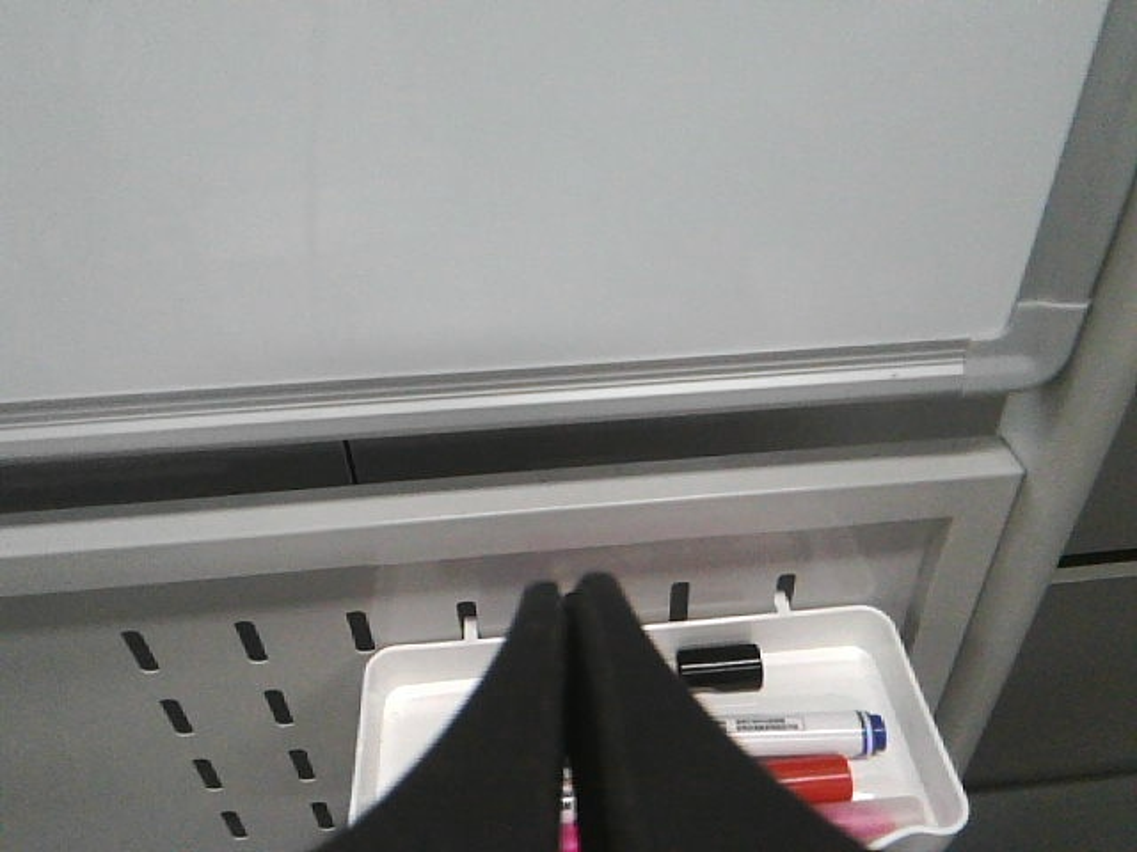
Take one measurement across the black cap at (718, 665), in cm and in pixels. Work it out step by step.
Physical size ≈ 1.7 cm
Edge pixels: (718, 645), (720, 691)
Size in the image = sqrt((720 - 718)^2 + (691 - 645)^2) = 46 px
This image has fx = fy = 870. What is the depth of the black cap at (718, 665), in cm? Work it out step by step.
Distance = focal length * physical size / size in the image = 870 * 1.7 / 46 = 32.2 cm
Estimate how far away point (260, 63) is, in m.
0.199
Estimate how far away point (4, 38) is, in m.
0.190
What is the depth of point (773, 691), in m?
0.328
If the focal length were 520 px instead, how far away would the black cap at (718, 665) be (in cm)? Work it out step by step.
Distance = focal length * physical size / size in the image = 520 * 1.7 / 46 = 19.2 cm
